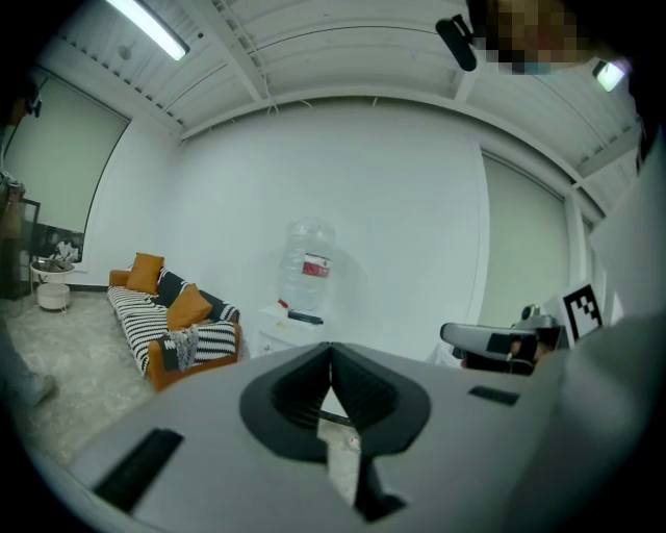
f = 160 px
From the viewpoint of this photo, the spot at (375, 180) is 101.1 cm away.
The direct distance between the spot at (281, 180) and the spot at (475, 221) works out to 151.7 cm.
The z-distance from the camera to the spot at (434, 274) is 88.4 cm.
